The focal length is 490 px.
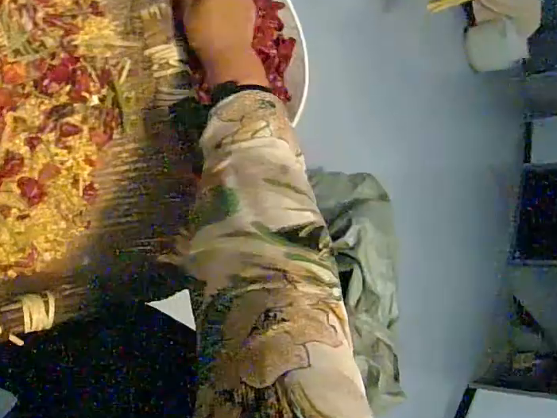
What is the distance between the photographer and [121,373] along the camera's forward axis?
1.352 ft

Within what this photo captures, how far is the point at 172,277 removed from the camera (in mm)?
460

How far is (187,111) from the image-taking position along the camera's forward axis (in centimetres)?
49.0

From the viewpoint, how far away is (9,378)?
0.344m

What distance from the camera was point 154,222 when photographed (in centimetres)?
47.4

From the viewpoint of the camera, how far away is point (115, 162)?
483mm

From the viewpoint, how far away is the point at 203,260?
0.364 meters

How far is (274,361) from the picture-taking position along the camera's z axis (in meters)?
0.273
